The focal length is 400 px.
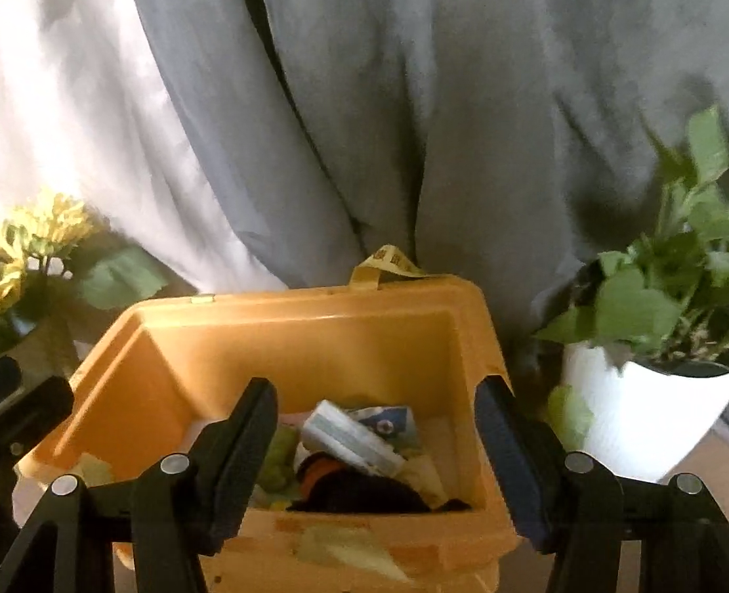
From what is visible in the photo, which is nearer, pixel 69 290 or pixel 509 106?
pixel 509 106

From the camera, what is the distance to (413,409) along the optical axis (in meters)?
0.330

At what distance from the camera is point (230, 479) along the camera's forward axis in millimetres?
76

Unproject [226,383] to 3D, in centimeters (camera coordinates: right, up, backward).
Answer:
(-12.1, -7.7, -33.5)

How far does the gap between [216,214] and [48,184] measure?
0.201 m

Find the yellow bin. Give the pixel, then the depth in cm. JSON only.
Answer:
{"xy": [303, 343], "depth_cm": 30.4}

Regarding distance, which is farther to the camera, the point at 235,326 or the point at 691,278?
the point at 235,326

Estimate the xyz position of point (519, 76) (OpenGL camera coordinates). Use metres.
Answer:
(0.093, 0.132, -0.205)

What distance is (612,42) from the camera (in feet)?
0.679

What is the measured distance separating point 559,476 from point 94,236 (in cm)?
40.4

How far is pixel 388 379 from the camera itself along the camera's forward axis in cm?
31.6

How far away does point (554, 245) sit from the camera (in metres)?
0.298

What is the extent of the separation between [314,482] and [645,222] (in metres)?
0.339

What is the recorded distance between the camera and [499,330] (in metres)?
0.341

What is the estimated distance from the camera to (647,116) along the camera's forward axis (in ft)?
0.704

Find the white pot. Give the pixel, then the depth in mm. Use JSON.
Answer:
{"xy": [650, 416], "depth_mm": 178}

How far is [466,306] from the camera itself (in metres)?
0.260

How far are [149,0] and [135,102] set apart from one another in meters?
0.110

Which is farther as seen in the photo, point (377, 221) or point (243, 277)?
point (243, 277)
